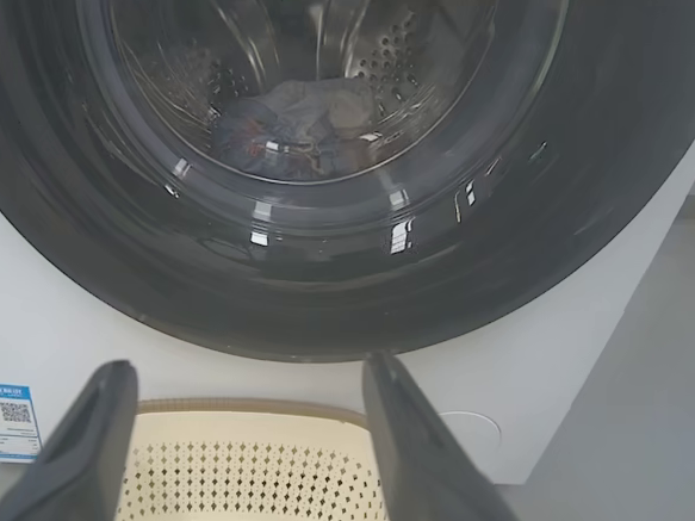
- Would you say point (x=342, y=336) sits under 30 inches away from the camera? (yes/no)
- yes
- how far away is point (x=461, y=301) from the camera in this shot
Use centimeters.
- 42.9 centimeters
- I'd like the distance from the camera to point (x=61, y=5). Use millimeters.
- 332 millimeters
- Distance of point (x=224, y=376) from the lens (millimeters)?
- 503 millimeters
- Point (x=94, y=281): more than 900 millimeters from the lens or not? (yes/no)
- no
